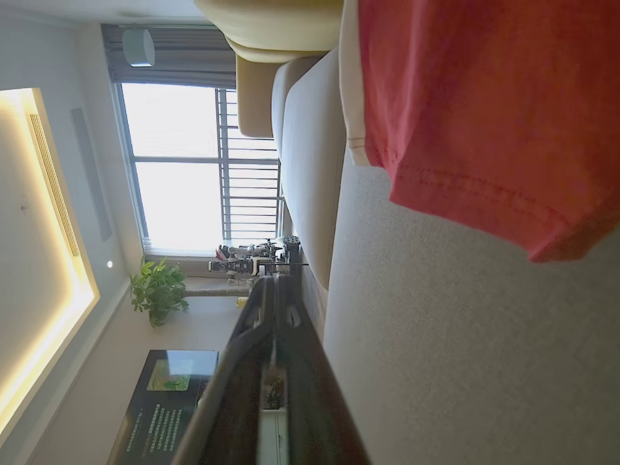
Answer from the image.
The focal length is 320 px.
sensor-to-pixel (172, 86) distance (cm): 363
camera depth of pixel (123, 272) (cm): 434
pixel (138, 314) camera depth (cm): 370
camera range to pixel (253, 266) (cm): 329
